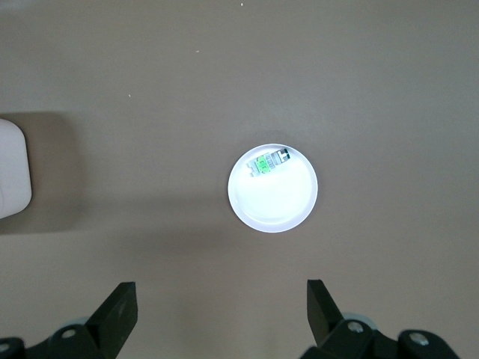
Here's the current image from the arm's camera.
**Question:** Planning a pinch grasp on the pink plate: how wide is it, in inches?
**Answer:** around 7.3 inches

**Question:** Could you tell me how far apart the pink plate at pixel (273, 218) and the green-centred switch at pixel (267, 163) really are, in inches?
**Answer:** around 4.8 inches

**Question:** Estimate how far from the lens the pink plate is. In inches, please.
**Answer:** around 24.2 inches

